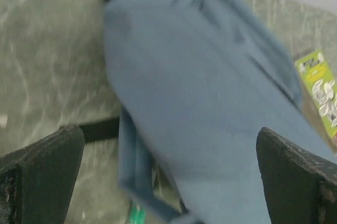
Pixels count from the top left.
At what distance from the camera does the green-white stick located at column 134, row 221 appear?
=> 364 mm
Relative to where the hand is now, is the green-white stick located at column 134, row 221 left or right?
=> left
